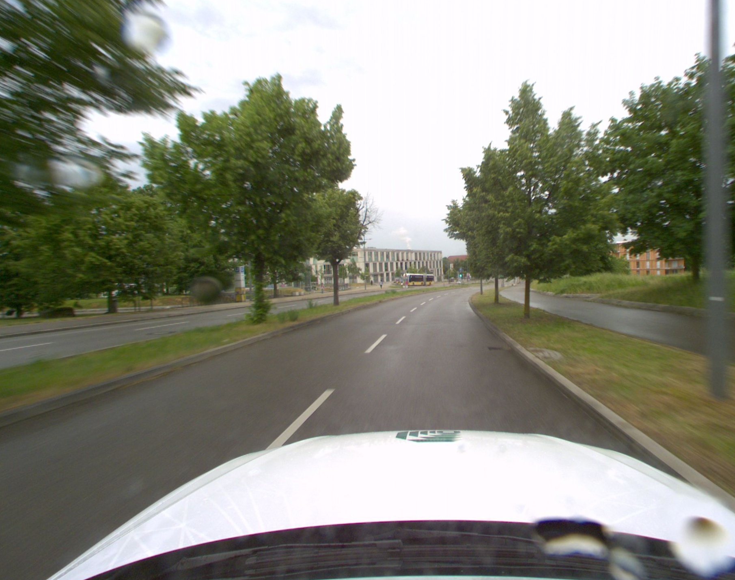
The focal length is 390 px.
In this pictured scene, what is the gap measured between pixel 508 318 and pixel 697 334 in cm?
637

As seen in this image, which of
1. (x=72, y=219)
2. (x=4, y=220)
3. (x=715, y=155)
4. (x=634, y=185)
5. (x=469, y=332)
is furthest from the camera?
(x=634, y=185)

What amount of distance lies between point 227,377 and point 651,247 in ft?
55.3

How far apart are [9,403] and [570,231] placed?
11.3 meters

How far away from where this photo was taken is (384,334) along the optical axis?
11780 mm

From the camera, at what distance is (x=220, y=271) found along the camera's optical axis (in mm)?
40874

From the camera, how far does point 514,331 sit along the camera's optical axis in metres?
10.5

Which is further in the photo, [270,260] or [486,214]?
[270,260]

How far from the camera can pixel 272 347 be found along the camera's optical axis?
994 centimetres

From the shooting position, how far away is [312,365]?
302 inches

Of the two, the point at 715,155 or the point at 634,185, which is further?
the point at 634,185

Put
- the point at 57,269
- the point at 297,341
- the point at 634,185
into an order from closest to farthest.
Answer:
the point at 297,341 → the point at 634,185 → the point at 57,269

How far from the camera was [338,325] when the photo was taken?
14546 mm

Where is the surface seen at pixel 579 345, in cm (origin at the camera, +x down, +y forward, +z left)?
(115, 771, -445)

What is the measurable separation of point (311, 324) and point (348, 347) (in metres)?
5.97

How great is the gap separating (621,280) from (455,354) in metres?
20.6

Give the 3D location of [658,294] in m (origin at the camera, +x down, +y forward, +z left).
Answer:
(0.20, 14.03, -11.48)

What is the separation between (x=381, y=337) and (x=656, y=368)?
6925mm

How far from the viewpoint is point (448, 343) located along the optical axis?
973 centimetres

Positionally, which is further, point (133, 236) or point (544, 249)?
point (133, 236)

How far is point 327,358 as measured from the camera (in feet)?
27.5

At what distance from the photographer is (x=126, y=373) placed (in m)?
7.05

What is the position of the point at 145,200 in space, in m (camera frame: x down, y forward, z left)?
(-5.44, 26.22, 13.28)
